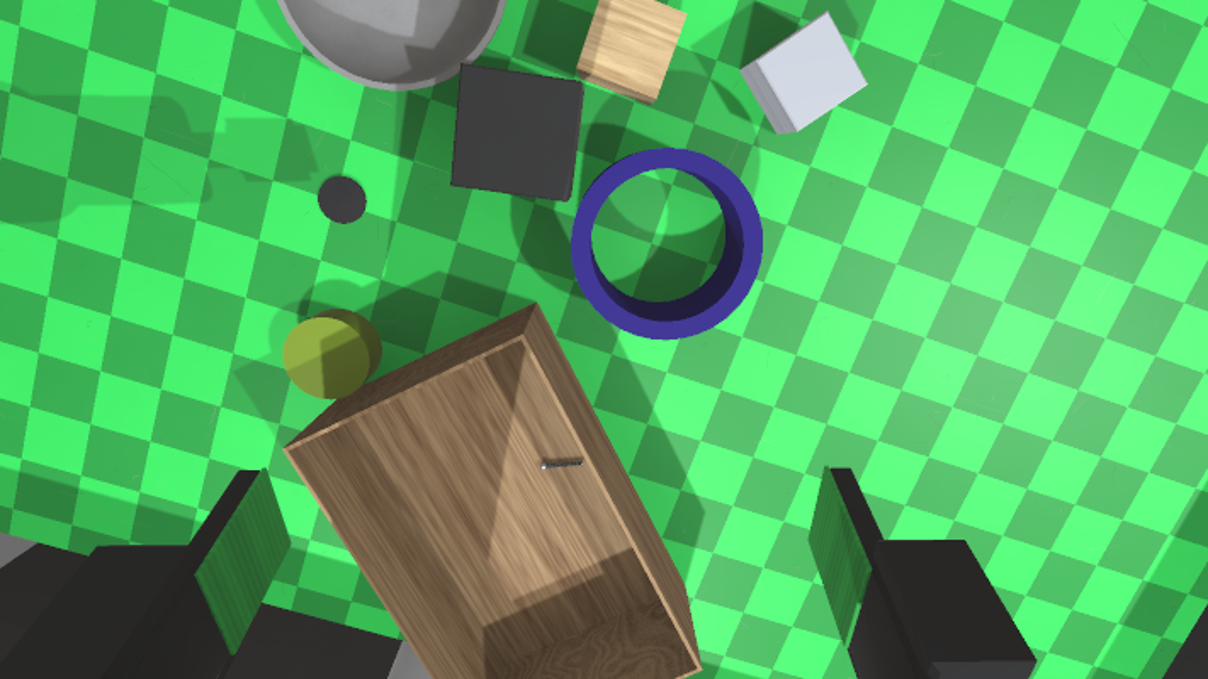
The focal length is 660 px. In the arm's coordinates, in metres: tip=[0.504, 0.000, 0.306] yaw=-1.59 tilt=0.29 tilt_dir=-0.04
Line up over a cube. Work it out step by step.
Cube: pixel (517, 133)
Going straight down, the gripper lands at: (582, 279)
Gap right in the image ≈ -0.027 m
Gap up in the image ≈ 0.077 m
Image right, in the arm's axes = (cos(yaw), sin(yaw)) = (cos(-1.59), sin(-1.59)) = (-0.019, -1.000)
Image up, in the arm's axes = (-sin(yaw), cos(yaw)) = (1.000, -0.019)
Move = gap right × image right + gap up × image up = -0.027 × (-0.019, -1.000) + 0.077 × (1.000, -0.019) = (0.078, 0.026) m
Goal = tip + move = (0.504, 0.000) + (0.078, 0.026) = (0.582, 0.026) m
Length of the move = √(0.078² + 0.026²) = 0.082 m
Lined up before moving (within 0.02 m)? 0.082 ≥ 0.02, so no
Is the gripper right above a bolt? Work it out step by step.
Bolt: pixel (563, 464)
Going straight down, the gripper lands at: (582, 279)
Gap right in the image ≈ -0.012 m
Gap up in the image ≈ -0.111 m
Image right, in the arm's axes = (cos(yaw), sin(yaw)) = (cos(-1.59), sin(-1.59)) = (-0.019, -1.000)
Image up, in the arm's axes = (-sin(yaw), cos(yaw)) = (1.000, -0.019)
Move = gap right × image right + gap up × image up = -0.012 × (-0.019, -1.000) + (-0.111) × (1.000, -0.019) = (-0.111, 0.014) m
Goal = tip + move = (0.504, 0.000) + (-0.111, 0.014) = (0.393, 0.014) m
Length of the move = √((-0.111)² + 0.014²) = 0.112 m
Lined up (within 0.02 m)? 0.112 ≥ 0.02, so no
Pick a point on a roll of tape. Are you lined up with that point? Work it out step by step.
Roll of tape: pixel (707, 296)
Going straight down, the gripper lands at: (582, 279)
Gap right in the image ≈ 0.068 m
Gap up in the image ≈ -0.005 m
Image right, in the arm's axes = (cos(yaw), sin(yaw)) = (cos(-1.59), sin(-1.59)) = (-0.019, -1.000)
Image up, in the arm's axes = (-sin(yaw), cos(yaw)) = (1.000, -0.019)
Move = gap right × image right + gap up × image up = 0.068 × (-0.019, -1.000) + (-0.005) × (1.000, -0.019) = (-0.006, -0.068) m
Goal = tip + move = (0.504, 0.000) + (-0.006, -0.068) = (0.498, -0.068) m
Length of the move = √((-0.006)² + (-0.068)²) = 0.068 m
Lined up (within 0.02 m)? 0.068 ≥ 0.02, so no
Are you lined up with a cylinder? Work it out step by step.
Cylinder: pixel (332, 353)
Going straight down, the gripper lands at: (582, 279)
Gap right in the image ≈ -0.135 m
Gap up in the image ≈ -0.038 m
Image right, in the arm's axes = (cos(yaw), sin(yaw)) = (cos(-1.59), sin(-1.59)) = (-0.019, -1.000)
Image up, in the arm's axes = (-sin(yaw), cos(yaw)) = (1.000, -0.019)
Move = gap right × image right + gap up × image up = -0.135 × (-0.019, -1.000) + (-0.038) × (1.000, -0.019) = (-0.035, 0.136) m
Goal = tip + move = (0.504, 0.000) + (-0.035, 0.136) = (0.469, 0.136) m
Length of the move = √((-0.035)² + 0.136²) = 0.140 m
Lined up (within 0.02 m)? 0.140 ≥ 0.02, so no
